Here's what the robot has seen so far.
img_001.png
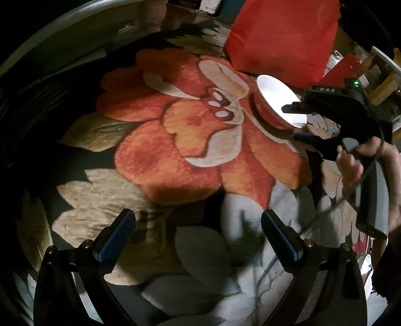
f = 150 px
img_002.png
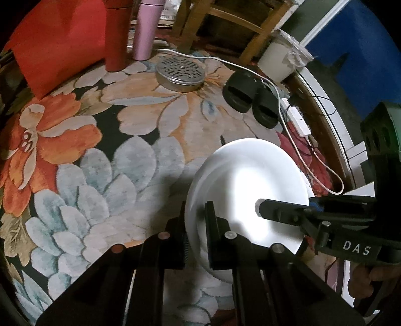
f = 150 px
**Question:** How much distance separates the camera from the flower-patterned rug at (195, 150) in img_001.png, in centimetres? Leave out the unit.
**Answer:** 18.0

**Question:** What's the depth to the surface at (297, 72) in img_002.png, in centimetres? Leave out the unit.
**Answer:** 61.1

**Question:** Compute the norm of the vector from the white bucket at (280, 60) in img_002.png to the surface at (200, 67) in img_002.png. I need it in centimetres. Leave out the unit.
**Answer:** 44.0

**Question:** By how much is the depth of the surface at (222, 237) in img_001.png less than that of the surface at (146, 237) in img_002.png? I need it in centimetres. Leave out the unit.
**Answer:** 6.7

